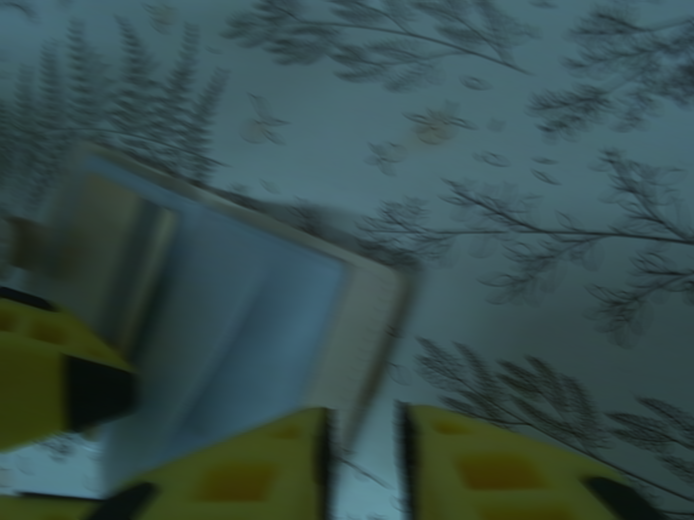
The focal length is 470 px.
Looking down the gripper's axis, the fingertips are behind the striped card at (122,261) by 81 millimetres.
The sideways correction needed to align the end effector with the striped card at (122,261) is 86 millimetres to the left.
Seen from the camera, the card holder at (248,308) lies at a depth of 149 millimetres.
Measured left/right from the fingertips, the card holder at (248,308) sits 36 millimetres to the left.
